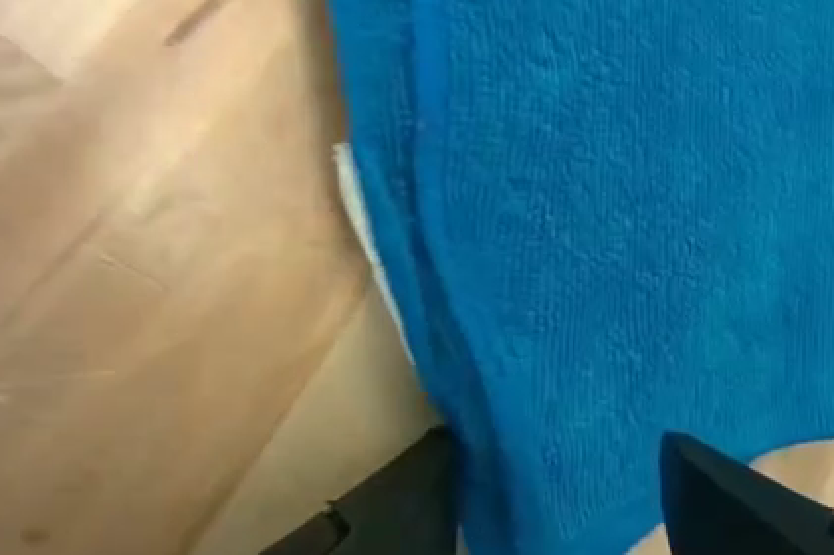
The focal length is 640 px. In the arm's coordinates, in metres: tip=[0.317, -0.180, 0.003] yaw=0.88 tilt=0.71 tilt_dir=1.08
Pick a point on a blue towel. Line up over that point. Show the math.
Blue towel: at (617, 131)
Going straight down, the gripper lands at: (560, 458)
Offset right in the picture ≈ 0.009 m
Offset up in the picture ≈ 0.054 m
Picture right, in the arm's axes = (cos(yaw), sin(yaw)) = (cos(0.88), sin(0.88)) = (0.637, 0.771)
Picture up, in the arm's axes = (-sin(yaw), cos(yaw)) = (-0.771, 0.637)
Move = offset right × picture right + offset up × picture up = 0.009 × (0.637, 0.771) + 0.054 × (-0.771, 0.637) = (-0.036, 0.041) m
Goal = tip + move = (0.317, -0.180) + (-0.036, 0.041) = (0.281, -0.139) m
Length of the move = √((-0.036)² + 0.041²) = 0.055 m
Already lined up (within 0.02 m)? 0.055 ≥ 0.02, so no
